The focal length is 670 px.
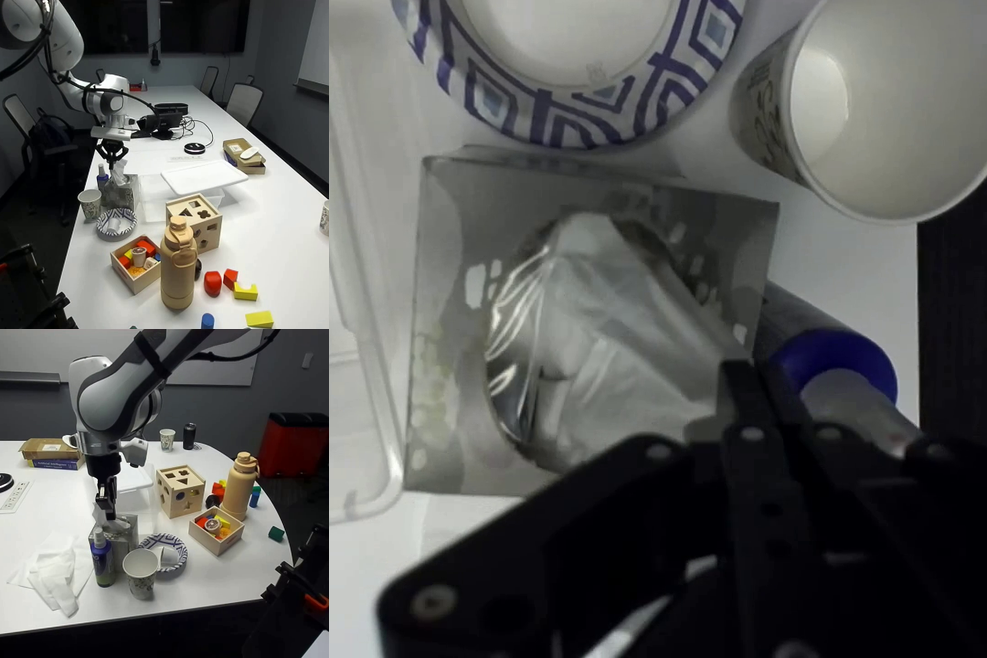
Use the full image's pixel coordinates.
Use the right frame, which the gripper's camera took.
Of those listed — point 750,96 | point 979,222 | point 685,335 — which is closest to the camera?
point 685,335

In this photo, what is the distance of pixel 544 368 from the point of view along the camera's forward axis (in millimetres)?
199

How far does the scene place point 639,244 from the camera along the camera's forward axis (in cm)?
19.3

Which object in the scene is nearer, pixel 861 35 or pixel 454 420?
pixel 454 420

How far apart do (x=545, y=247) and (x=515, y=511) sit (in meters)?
0.112

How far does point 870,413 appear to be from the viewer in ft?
0.678

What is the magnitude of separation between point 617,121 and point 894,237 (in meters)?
0.171

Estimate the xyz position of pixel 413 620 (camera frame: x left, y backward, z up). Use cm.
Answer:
(3.0, -8.1, -3.6)

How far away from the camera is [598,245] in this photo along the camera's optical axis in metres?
0.188

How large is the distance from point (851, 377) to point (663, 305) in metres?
0.083

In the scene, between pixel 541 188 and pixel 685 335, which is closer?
pixel 685 335

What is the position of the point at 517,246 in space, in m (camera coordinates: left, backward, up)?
(0.043, -0.205, 0.026)

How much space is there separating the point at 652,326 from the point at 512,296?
0.169 ft

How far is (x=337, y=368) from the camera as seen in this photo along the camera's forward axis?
0.331 metres

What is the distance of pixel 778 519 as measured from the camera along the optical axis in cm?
9.6

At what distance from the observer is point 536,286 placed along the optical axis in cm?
20.0

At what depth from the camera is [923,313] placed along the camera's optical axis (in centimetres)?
127.6

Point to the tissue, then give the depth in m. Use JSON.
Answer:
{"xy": [623, 338], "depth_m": 0.179}
